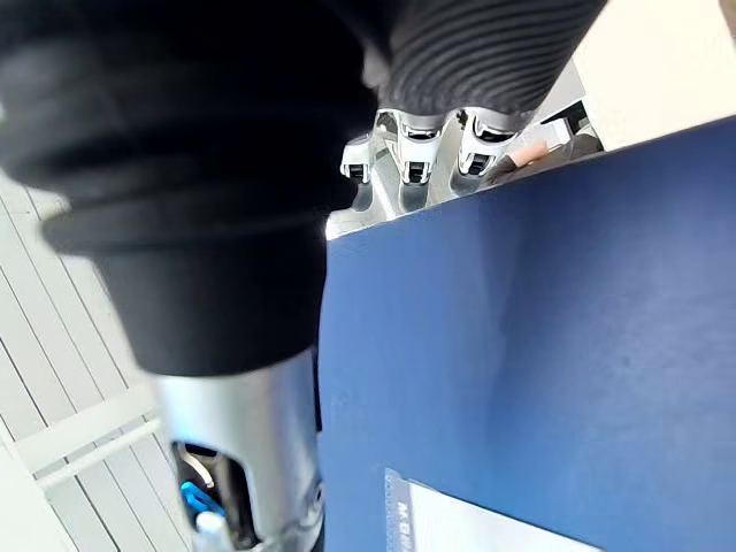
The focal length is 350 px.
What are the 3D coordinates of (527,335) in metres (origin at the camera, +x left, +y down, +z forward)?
(-0.052, 0.014, 0.106)

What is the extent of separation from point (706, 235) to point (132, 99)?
0.11 meters

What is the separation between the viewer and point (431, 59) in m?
0.07

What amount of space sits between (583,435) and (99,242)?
0.12 m

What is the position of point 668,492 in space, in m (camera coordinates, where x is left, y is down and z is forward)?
(-0.079, 0.052, 0.086)

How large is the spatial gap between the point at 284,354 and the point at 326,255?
2.1 cm

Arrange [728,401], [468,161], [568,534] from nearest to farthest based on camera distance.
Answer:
[728,401] → [568,534] → [468,161]

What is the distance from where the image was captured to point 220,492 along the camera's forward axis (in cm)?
6.6

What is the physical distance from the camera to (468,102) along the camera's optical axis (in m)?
0.09

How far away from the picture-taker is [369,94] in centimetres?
6.4

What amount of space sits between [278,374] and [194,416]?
0.054 feet

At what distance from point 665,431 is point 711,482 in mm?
14

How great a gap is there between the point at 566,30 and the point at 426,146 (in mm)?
67

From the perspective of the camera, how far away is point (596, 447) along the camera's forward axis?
3.79 inches

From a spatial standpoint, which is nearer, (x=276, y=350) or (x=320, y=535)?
(x=276, y=350)

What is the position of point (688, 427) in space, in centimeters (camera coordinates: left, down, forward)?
(-8.0, 3.3, 8.2)

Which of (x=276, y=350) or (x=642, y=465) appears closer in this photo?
(x=276, y=350)

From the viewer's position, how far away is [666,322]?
8.3cm

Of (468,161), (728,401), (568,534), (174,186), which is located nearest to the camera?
(174,186)

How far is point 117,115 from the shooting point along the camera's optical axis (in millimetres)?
47

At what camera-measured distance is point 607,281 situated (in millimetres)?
90

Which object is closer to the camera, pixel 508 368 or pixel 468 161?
pixel 508 368

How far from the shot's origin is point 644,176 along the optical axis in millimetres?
83
